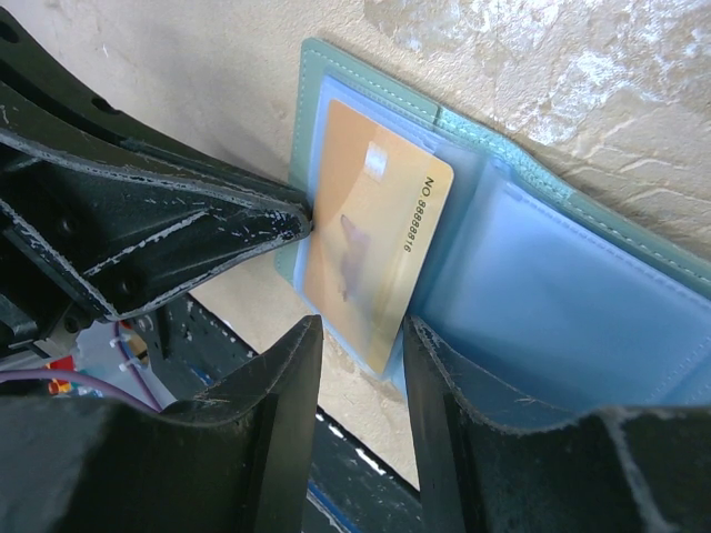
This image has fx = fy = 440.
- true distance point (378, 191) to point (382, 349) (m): 0.059
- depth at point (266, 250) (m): 0.165
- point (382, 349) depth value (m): 0.163
